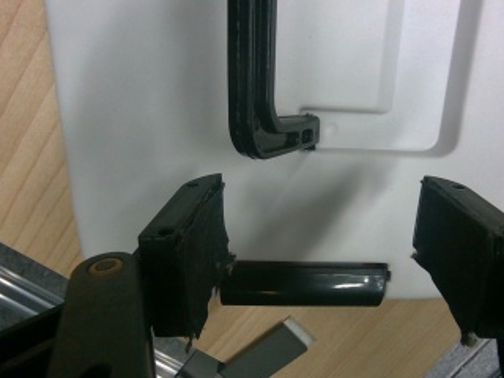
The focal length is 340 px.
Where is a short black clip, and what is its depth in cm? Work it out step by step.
Position in the image: (304, 284)
Opposite edges: (304, 307), (305, 262)
Span in the image = √((305 − 304)² + (307 − 262)²) = 45 px
Real span ≈ 1.9 cm
Distance from the camera = focal length × real span ÷ span in the image = 340 × 1.9 ÷ 45 = 14.4 cm
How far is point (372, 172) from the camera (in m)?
0.13
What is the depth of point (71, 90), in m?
0.12
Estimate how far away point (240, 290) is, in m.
0.14
